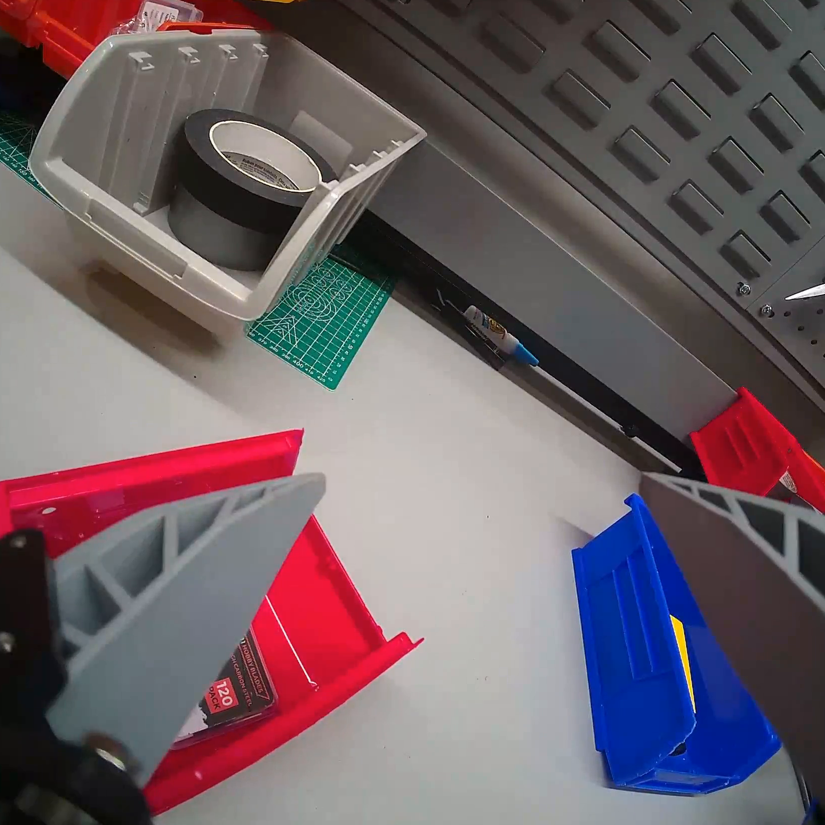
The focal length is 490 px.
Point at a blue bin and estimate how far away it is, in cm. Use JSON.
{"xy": [659, 746], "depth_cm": 24.3}
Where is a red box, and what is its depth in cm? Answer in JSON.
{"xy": [320, 642], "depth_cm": 21.8}
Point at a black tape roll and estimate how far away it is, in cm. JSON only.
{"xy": [217, 155], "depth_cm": 28.1}
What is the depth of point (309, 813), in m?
0.17
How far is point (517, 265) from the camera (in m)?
0.45
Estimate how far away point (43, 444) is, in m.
0.20
